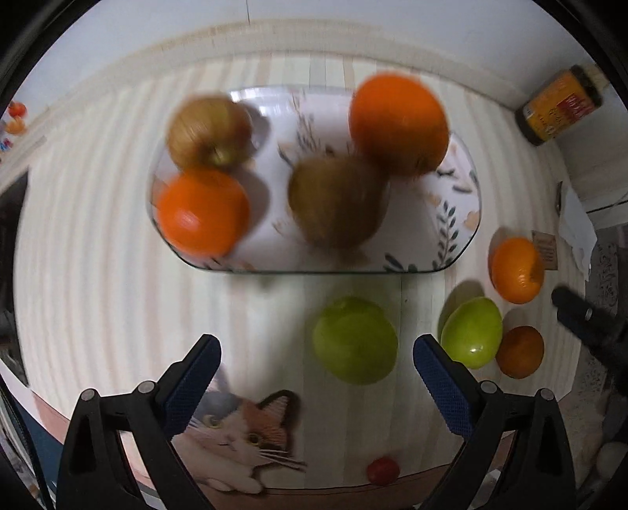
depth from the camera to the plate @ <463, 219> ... 17.3cm.
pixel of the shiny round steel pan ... Not found.
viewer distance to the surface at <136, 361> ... 16.3cm.
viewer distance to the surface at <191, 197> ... 11.6cm.
